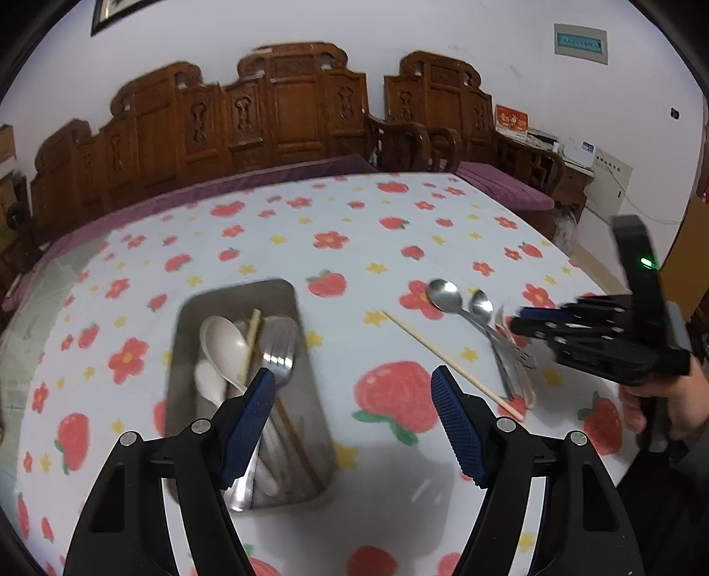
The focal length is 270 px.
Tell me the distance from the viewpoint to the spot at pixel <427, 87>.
Looks like 107.6 cm.
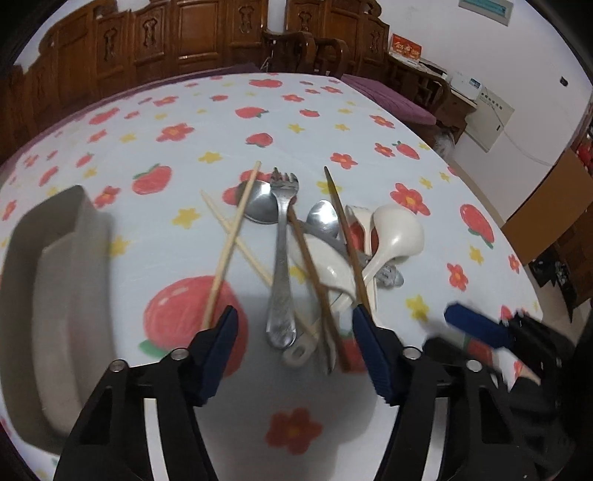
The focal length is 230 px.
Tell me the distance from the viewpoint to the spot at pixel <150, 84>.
Looks like 66.8 cm.
